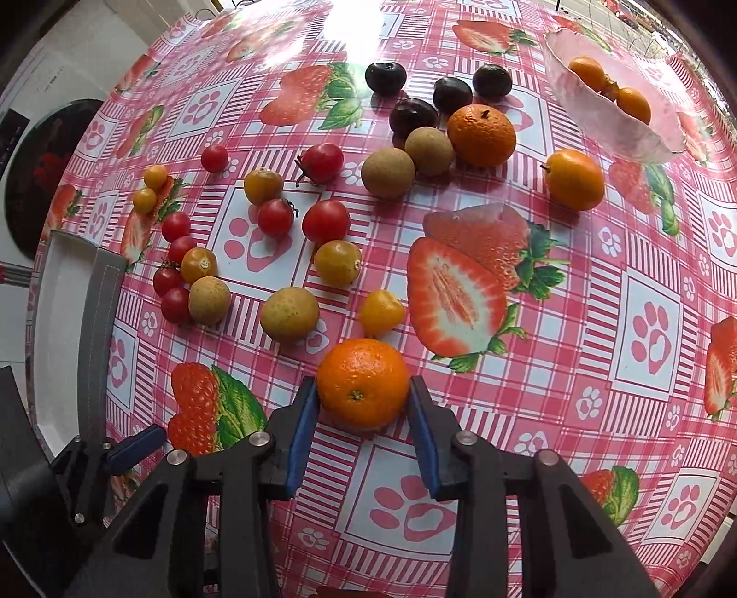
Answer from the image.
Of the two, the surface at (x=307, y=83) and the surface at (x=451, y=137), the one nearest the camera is the surface at (x=451, y=137).
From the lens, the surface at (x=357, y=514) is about 0.130 meters away.
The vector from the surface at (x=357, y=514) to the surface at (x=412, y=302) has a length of 0.121 meters.
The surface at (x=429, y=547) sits 0.119 meters from the camera.
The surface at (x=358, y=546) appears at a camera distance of 0.127 meters.
